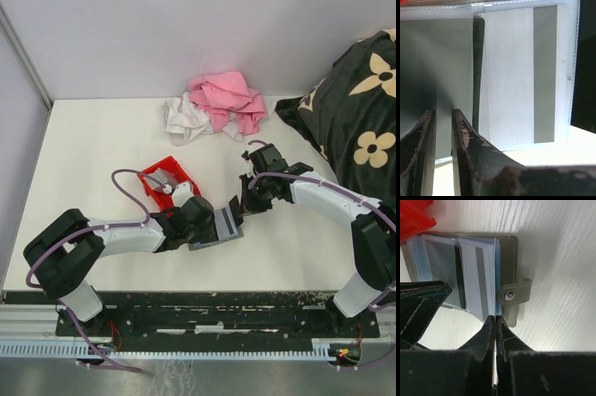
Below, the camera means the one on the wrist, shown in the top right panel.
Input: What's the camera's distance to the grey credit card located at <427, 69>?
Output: roughly 13.3 centimeters
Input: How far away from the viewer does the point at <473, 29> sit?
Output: roughly 13.9 centimeters
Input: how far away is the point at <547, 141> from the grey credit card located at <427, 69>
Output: roughly 10.0 centimeters
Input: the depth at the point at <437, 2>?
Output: roughly 13.3 centimeters
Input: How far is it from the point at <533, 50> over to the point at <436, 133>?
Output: roughly 7.5 centimeters
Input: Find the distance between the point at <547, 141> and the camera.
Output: roughly 19.0 centimeters
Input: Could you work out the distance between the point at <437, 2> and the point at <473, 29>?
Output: roughly 2.4 centimeters
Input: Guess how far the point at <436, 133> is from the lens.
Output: roughly 15.1 centimeters
